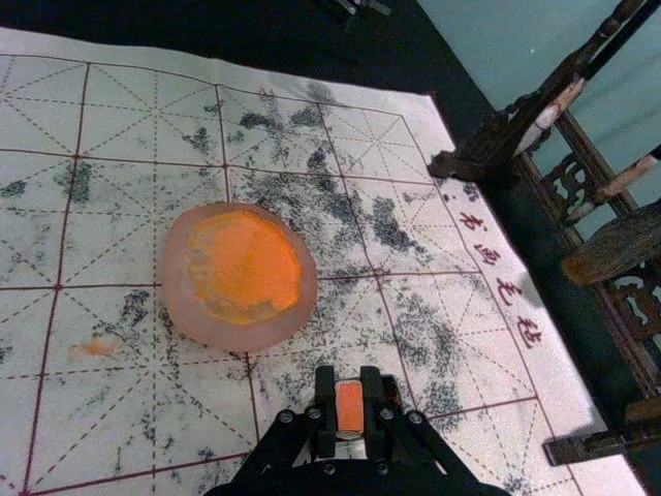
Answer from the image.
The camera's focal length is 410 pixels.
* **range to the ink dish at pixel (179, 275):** 23.6 centimetres
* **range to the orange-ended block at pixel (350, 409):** 14.9 centimetres
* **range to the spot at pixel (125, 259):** 24.3 centimetres
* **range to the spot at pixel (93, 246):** 24.0 centimetres
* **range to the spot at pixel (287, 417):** 13.9 centimetres
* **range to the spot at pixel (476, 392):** 26.8 centimetres
